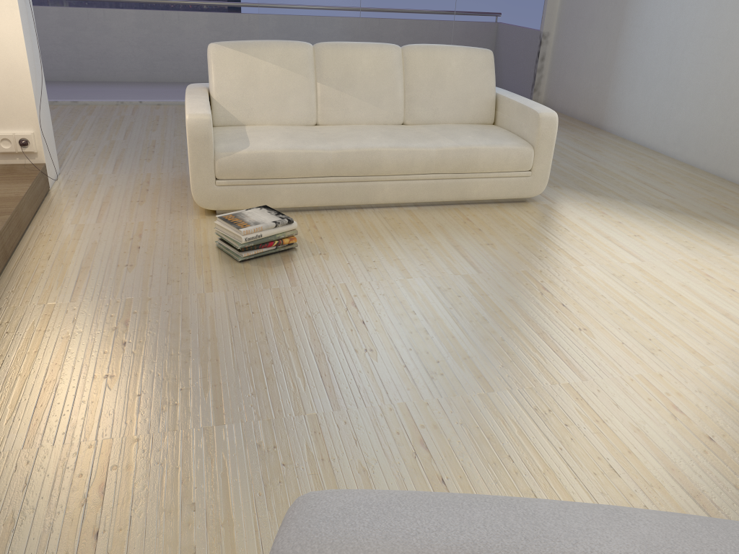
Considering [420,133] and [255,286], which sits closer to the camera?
[255,286]

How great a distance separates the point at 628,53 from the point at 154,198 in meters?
4.36

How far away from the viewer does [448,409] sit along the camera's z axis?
2.08m

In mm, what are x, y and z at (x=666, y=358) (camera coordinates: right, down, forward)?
(1128, 308, 2430)

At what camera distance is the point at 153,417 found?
1967 mm

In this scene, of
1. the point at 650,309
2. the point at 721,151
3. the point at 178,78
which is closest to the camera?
the point at 650,309

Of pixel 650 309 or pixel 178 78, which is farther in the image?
pixel 178 78

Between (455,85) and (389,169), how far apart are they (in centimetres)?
93

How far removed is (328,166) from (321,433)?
198cm

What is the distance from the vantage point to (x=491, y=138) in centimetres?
392

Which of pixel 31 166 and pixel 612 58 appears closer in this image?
pixel 31 166

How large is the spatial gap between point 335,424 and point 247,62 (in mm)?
2630

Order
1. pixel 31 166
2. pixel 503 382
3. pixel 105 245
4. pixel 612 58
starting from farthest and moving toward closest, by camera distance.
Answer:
pixel 612 58
pixel 31 166
pixel 105 245
pixel 503 382

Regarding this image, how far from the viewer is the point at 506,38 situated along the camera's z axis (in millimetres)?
6796

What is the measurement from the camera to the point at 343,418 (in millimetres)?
2011

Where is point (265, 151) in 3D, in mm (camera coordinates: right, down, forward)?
(-562, -683, 3471)

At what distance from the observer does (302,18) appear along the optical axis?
20.3ft

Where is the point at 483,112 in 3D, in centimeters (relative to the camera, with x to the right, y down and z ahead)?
(76, -110, 428)

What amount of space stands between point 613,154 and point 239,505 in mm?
4625

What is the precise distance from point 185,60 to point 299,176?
431 cm

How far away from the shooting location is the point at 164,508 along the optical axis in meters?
1.64

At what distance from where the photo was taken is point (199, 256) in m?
3.06

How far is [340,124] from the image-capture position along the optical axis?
13.3 ft
